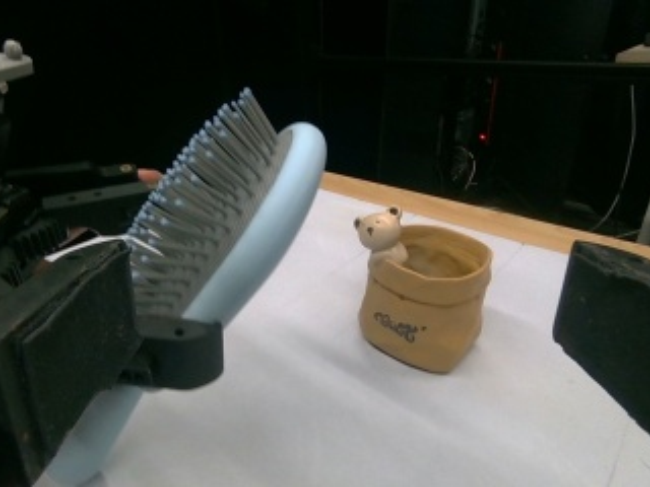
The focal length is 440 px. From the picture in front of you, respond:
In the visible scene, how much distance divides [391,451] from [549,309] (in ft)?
0.605

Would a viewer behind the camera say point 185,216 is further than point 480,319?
No

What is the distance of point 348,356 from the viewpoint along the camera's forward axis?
317mm

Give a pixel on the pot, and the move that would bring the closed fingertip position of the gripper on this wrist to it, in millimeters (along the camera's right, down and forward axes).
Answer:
(425, 295), offset (56, 25, 156)

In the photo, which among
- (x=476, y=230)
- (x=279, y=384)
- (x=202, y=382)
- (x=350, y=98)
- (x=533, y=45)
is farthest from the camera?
(x=533, y=45)

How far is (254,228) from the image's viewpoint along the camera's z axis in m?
0.126

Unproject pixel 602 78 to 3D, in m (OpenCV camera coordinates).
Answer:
(0.581, -0.348, 0.944)

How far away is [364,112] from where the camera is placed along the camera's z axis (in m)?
1.483

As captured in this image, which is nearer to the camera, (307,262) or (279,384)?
(279,384)

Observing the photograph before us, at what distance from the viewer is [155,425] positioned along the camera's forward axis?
0.270 meters

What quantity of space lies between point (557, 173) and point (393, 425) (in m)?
1.552

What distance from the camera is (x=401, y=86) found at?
145.7 centimetres

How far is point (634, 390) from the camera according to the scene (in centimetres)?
7.9

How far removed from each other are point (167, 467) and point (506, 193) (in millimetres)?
1910

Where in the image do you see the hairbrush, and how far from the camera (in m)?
(234, 218), 0.132 m

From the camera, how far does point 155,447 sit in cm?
25.6

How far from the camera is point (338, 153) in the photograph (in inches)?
63.22

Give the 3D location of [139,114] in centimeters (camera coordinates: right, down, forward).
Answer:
(-52.2, -36.1, 121.3)

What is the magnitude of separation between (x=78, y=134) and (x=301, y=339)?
3.434 feet
